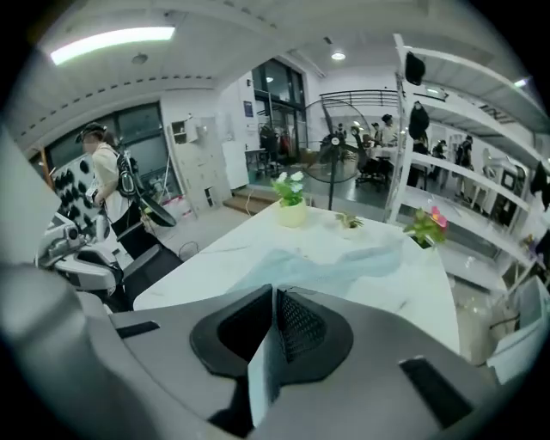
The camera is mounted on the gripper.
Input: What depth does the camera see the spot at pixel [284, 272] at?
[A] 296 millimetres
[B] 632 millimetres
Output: [A] 296 millimetres
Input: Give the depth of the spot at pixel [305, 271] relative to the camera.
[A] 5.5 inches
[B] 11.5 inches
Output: [B] 11.5 inches
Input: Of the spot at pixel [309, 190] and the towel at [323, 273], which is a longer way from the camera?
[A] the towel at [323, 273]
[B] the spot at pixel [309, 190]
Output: [B] the spot at pixel [309, 190]
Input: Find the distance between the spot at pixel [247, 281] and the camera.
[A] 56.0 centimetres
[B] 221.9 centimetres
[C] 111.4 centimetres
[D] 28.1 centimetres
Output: [D] 28.1 centimetres
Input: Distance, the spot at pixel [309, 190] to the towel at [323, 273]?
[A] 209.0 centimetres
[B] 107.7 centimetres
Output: [A] 209.0 centimetres
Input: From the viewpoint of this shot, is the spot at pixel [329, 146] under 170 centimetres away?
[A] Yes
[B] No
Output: [A] Yes
